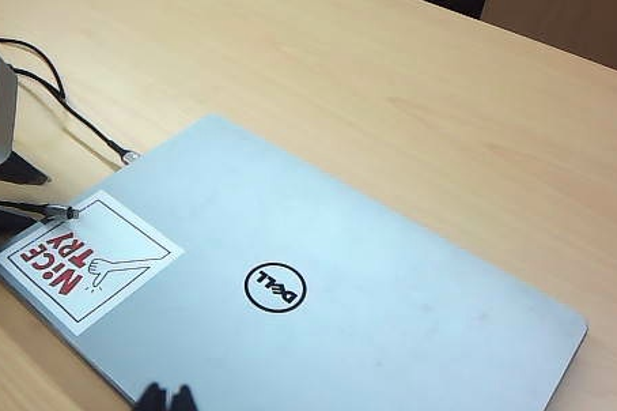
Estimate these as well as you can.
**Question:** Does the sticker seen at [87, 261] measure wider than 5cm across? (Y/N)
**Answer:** Y.

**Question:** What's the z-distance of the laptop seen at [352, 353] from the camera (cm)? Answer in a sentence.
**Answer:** In this image, the depth of the laptop seen at [352, 353] is roughly 37cm.

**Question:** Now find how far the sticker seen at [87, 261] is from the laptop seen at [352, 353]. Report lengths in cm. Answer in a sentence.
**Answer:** Between the laptop seen at [352, 353] and the sticker seen at [87, 261], the distance is 18cm.

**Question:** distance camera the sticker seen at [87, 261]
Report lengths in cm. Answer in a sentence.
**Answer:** The estimated depth of the sticker seen at [87, 261] from the camera is 41cm.

